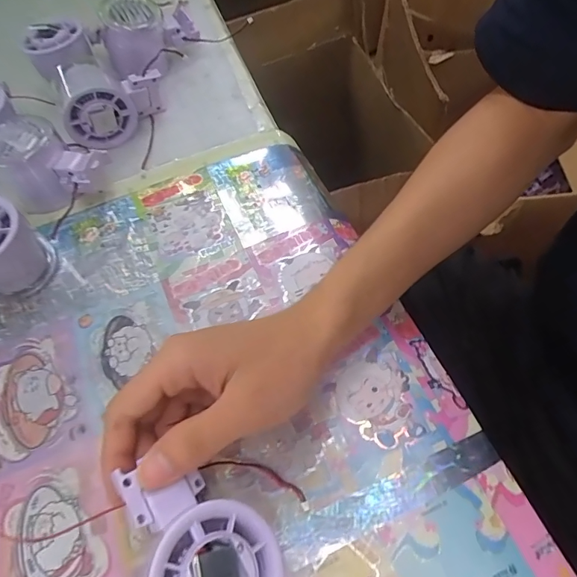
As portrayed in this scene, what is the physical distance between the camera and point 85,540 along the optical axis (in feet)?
0.804

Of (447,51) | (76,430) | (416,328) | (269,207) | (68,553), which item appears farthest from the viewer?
(447,51)

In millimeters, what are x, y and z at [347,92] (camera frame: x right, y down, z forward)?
(112, -372, 824)

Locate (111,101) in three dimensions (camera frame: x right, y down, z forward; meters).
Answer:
(-0.150, -0.159, 0.369)

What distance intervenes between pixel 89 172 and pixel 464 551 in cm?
35.3

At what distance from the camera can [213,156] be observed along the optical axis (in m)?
0.375

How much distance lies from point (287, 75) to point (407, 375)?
64.2 cm

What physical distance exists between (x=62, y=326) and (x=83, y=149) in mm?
173

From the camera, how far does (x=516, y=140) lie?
287 mm

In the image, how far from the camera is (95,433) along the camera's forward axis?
0.892 feet

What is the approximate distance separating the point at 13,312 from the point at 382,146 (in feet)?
2.296

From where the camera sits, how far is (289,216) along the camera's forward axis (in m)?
0.343

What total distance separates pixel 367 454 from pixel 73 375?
0.197 m

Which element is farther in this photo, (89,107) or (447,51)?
(447,51)

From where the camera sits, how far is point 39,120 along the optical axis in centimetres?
34.3

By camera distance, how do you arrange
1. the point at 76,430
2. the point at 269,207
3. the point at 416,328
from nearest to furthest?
the point at 76,430, the point at 416,328, the point at 269,207

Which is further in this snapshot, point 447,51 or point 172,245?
point 447,51

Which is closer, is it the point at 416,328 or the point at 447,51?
the point at 416,328

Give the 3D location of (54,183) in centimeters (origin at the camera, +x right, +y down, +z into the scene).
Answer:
(-18.9, -8.5, 35.0)

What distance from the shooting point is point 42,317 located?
0.315 meters

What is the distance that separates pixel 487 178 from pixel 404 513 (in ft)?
0.700

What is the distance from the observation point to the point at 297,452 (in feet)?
0.855

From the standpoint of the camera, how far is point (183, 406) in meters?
0.249
